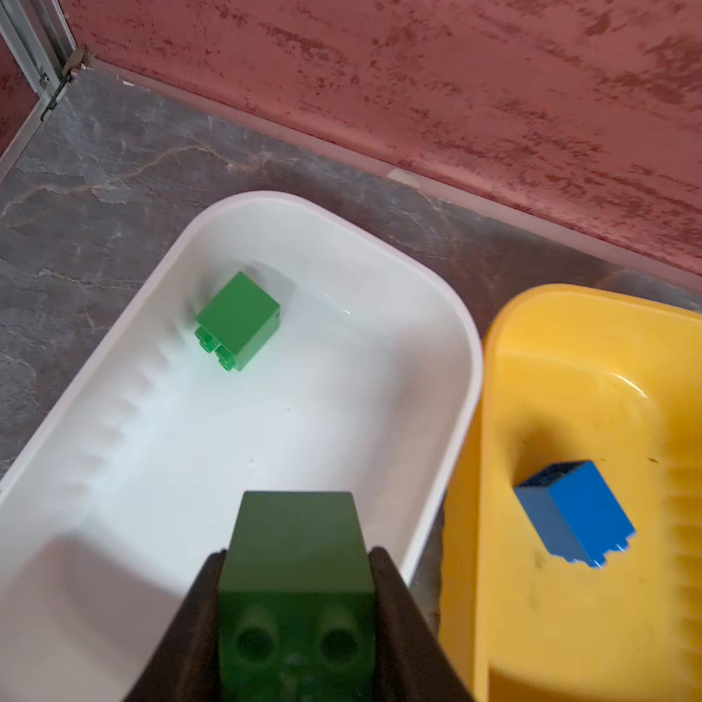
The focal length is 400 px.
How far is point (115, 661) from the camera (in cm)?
19.5
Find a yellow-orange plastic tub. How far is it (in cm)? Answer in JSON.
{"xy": [629, 384], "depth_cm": 25.9}
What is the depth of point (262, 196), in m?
0.21
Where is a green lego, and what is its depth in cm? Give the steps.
Pixel: (297, 603)
Edges: (219, 596), (375, 596)
Span in pixels = 375 - 219 = 156 px
Actual span ≈ 2.8 cm
Depth = focal length · actual span / span in pixels = 400 · 2.8 / 156 = 7.2 cm
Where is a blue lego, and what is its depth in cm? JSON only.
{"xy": [574, 510], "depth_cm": 20.6}
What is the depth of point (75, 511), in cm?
21.2
